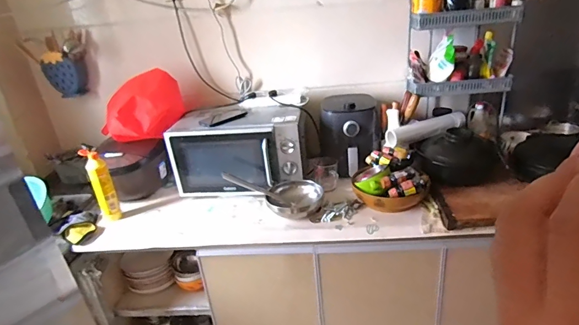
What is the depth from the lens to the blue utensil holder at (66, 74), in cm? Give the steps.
Edge pixels: (41, 70), (87, 70)
Physical size across the line of sight ≈ 17.6 cm
Size in the image = 87 - 41 = 46 px
Focal length ≈ 380 px
Distance = focal length · physical size / size in the image = 380 · 17.6 / 46 = 145.4 cm
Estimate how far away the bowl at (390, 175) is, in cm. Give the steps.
Edge pixels: (351, 179), (429, 179)
Physical size across the line of sight ≈ 24.7 cm
Size in the image = 429 - 351 = 78 px
Distance = focal length · physical size / size in the image = 380 · 24.7 / 78 = 120.3 cm
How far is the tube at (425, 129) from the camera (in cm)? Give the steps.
Edge pixels: (385, 141), (465, 116)
Physical size across the line of sight ≈ 28.5 cm
Size in the image = √((465 - 385)² + (141 - 116)²) = 84 px
Distance = focal length · physical size / size in the image = 380 · 28.5 / 84 = 128.9 cm
